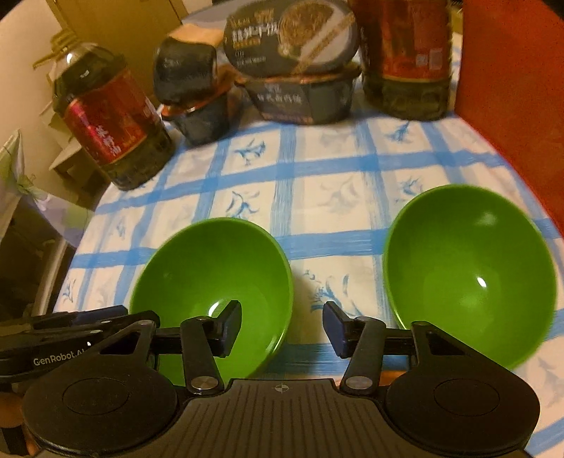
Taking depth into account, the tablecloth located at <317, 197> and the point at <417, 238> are fourteen centimetres apart.
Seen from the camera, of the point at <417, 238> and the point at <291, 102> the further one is the point at <291, 102>.
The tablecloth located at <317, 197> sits thirty-one centimetres from the camera.
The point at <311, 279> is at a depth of twenty-six centimetres.
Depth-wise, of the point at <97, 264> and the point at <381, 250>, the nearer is the point at <381, 250>.
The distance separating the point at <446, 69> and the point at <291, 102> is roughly twenty-five centimetres.
